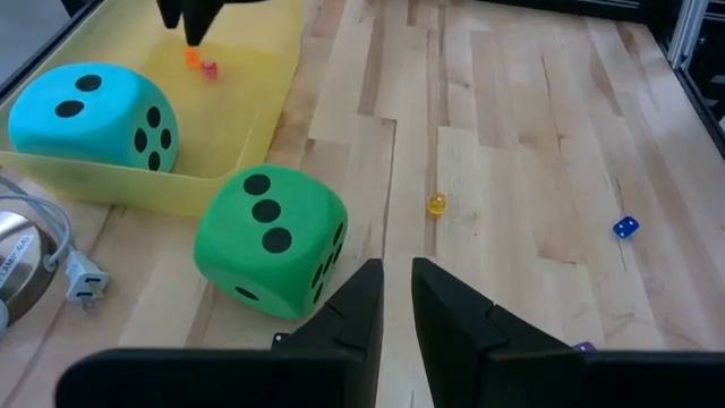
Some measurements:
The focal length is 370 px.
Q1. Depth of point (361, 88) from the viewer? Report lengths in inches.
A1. 16.1 in

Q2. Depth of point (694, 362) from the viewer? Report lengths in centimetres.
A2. 3.5 cm

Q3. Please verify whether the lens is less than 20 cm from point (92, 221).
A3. Nope

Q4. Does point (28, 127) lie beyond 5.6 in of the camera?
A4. Yep

